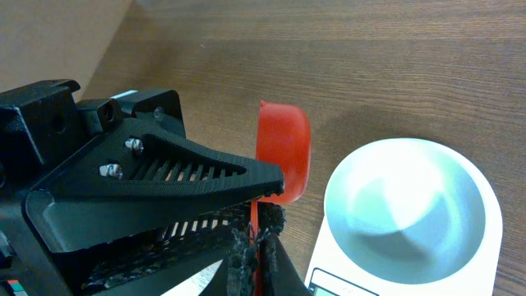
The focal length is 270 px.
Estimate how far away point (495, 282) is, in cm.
23.9
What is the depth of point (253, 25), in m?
0.512
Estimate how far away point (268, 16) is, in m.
0.501
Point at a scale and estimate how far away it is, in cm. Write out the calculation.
Location: (408, 242)
Edge pixels: (324, 217), (501, 217)
Apparent size = 501 - 324 = 177 px
Actual size ≈ 15.2 cm
Depth = focal length × actual size / apparent size = 270 × 15.2 / 177 = 23.2 cm
